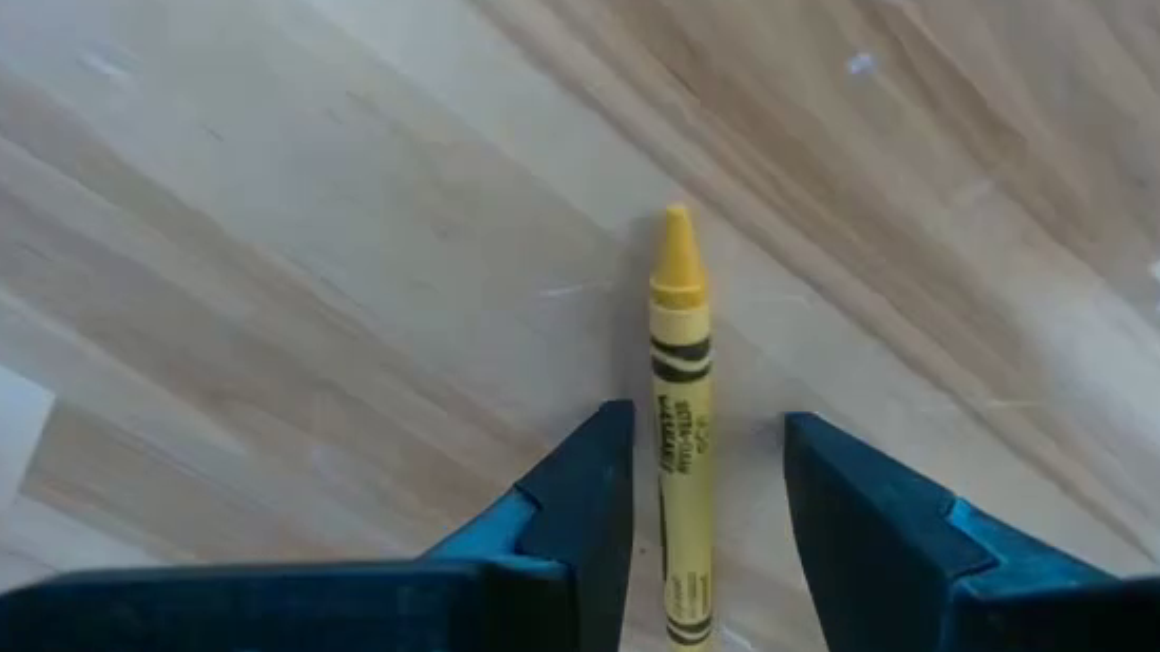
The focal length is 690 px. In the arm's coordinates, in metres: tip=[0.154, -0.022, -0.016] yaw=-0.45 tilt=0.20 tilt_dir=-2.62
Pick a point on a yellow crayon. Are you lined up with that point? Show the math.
Yellow crayon: pixel (682, 435)
Going straight down, the gripper lands at: (730, 436)
Offset right in the picture ≈ -0.008 m
Offset up in the picture ≈ 0.004 m
Picture right, in the arm's axes = (cos(yaw), sin(yaw)) = (cos(-0.45), sin(-0.45)) = (0.900, -0.435)
Picture up, in the arm's axes = (-sin(yaw), cos(yaw)) = (0.435, 0.900)
Move = offset right × picture right + offset up × picture up = -0.008 × (0.900, -0.435) + 0.004 × (0.435, 0.900) = (-0.005, 0.007) m
Goal = tip + move = (0.154, -0.022) + (-0.005, 0.007) = (0.149, -0.015) m
Distance to move = √((-0.005)² + 0.007²) = 0.009 m
Lined up (within 0.02 m)? 0.009 < 0.02, so yes
